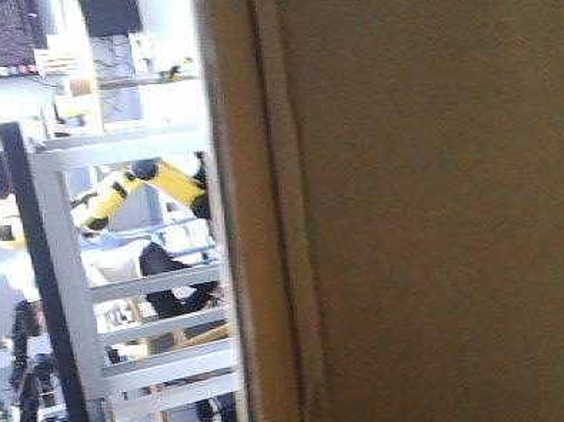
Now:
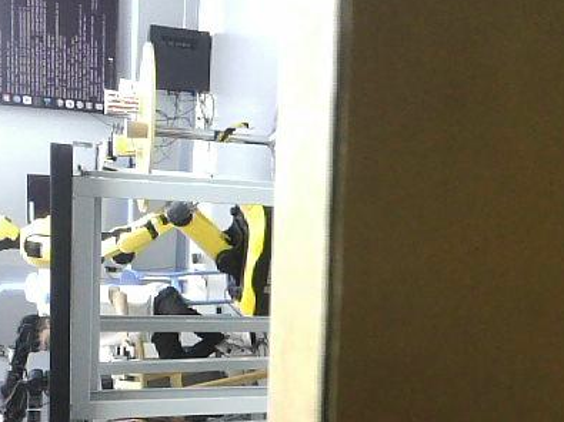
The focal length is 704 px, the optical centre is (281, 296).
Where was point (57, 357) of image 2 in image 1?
[57, 339]
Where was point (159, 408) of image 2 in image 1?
[170, 372]
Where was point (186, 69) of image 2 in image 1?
[113, 8]
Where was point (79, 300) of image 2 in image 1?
[65, 280]
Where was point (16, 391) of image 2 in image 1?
[25, 382]
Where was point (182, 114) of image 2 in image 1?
[121, 60]
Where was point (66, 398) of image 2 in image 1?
[76, 379]
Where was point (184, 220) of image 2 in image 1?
[150, 172]
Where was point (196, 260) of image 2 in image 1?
[170, 208]
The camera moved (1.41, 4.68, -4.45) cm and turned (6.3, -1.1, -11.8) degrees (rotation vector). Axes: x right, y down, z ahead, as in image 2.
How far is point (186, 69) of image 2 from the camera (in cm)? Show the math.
Same point in image 1: (113, 8)
Lens distortion: small
Corrected for the turn = (113, 8) rotated by (-6.3, 1.1, 11.8) degrees = (185, 70)
Parallax in x = 185 - 186 = -1 px, too small to triangulate
Estimated depth: about 556.0 cm
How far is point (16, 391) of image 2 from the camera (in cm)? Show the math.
Same point in image 1: (25, 382)
Lens distortion: small
Corrected for the turn = (25, 382) rotated by (-6.3, 1.1, 11.8) degrees = (16, 407)
Parallax in y = 407 - 391 = 16 px
Pixels from centre = 407 - 296 = 111 px
Depth = (focal length * move down - pixels from centre * move ahead) / parallax = (704 * 4.68 - 111 * (-4.45)) / 16 = (3294.72 - (-493.95)) / 16 = 3788.67 / 16 = 236.8 cm
